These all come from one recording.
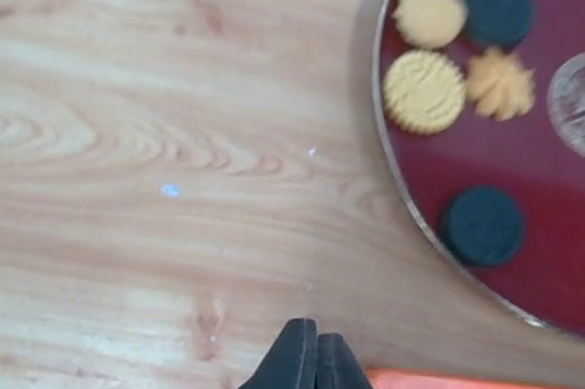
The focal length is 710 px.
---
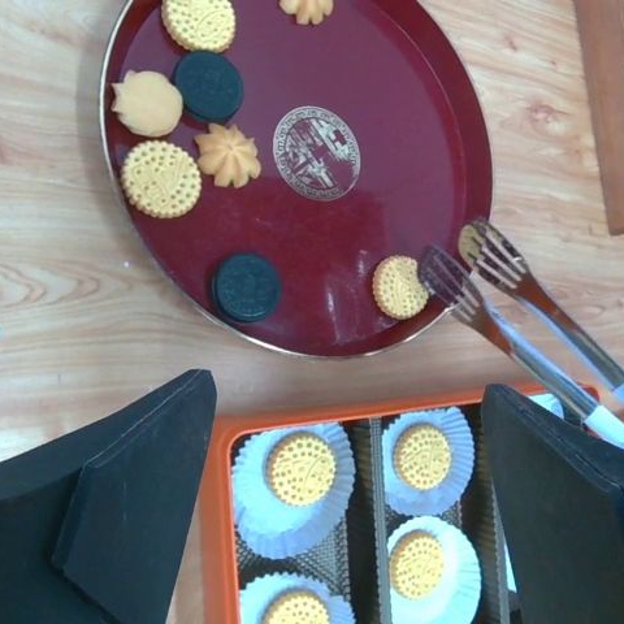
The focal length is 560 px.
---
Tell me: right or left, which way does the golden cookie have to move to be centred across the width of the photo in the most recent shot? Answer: right
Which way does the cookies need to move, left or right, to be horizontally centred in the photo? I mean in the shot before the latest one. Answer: left
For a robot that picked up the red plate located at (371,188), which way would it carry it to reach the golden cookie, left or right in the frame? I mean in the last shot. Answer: left
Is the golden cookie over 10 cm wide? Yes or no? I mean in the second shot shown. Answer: No
